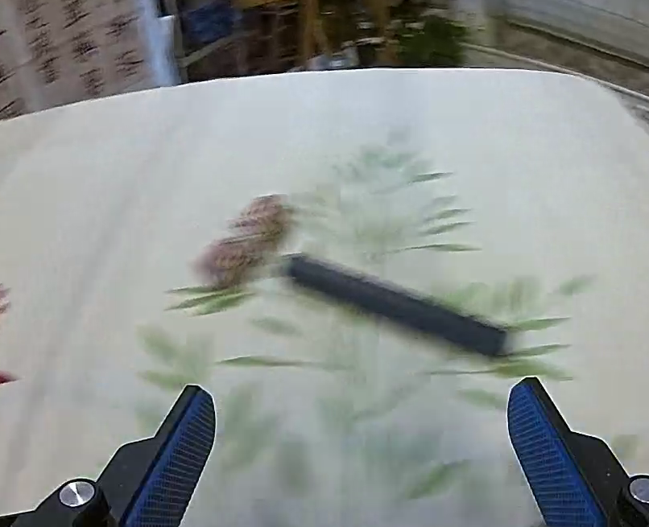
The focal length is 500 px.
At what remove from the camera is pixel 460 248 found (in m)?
0.214

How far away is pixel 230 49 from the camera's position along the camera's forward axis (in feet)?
5.005

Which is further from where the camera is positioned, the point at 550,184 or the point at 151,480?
the point at 550,184

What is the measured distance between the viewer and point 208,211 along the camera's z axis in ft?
0.813

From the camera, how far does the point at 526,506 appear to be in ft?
0.427

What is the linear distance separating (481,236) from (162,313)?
14.5 centimetres

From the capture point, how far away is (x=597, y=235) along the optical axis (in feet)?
0.694

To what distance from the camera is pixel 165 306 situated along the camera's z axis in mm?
203

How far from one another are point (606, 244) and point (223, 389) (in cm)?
18.2

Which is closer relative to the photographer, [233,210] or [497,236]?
[497,236]

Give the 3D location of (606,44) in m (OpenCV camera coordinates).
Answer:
(0.874, -0.697, 1.260)

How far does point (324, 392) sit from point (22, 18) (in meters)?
1.023

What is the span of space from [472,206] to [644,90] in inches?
59.58

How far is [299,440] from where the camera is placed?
0.510ft

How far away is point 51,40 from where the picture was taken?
0.857 m

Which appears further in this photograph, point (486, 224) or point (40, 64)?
point (40, 64)

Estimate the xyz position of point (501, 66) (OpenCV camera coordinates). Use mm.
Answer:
(611, -697, 1560)

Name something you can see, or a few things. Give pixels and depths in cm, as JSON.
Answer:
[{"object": "dark stick", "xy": [396, 304], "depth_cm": 18.6}]
